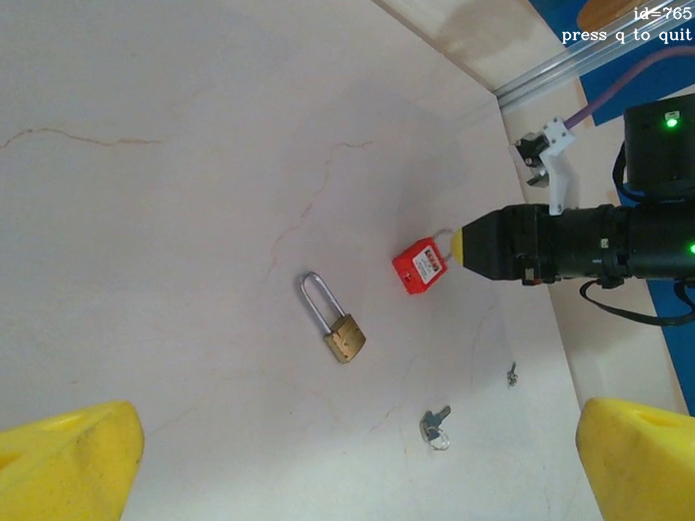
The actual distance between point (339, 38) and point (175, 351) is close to 14.6 inches.
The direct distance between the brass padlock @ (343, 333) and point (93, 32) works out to 9.9 inches.
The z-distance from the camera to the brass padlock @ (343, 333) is 12.8 inches.
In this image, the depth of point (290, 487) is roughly 10.7 inches.
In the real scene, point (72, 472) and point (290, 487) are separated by 8.8 inches, point to point.
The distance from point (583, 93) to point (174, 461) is 32.6 inches.
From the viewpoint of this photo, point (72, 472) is 2.9 inches away.
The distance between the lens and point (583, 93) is 29.7 inches.
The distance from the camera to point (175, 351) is 9.6 inches.
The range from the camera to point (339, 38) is 18.1 inches.
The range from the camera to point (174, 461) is 8.9 inches.
